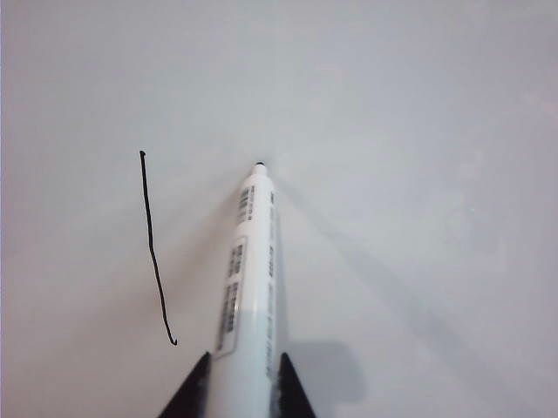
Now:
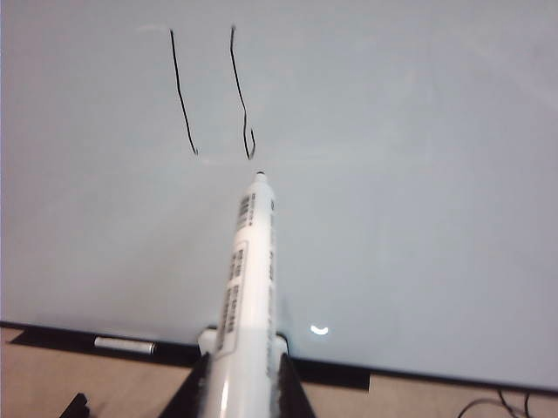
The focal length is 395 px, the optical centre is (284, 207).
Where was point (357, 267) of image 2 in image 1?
out of view
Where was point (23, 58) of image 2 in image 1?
out of view
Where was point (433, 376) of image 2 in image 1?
out of view
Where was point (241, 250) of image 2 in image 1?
moved
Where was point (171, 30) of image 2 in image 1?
[146, 152]
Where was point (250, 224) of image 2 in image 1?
moved
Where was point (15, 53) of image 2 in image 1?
out of view
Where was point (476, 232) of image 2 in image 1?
out of view
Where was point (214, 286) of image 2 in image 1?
out of view
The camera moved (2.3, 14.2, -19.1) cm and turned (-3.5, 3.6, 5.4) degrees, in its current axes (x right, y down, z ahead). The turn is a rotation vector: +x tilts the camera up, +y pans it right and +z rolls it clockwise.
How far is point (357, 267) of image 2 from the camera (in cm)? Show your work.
In image 1: out of view, so can't triangulate
Depth ≈ 47.7 cm
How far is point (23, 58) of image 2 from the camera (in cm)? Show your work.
In image 1: out of view, so can't triangulate
Depth ≈ 45.1 cm
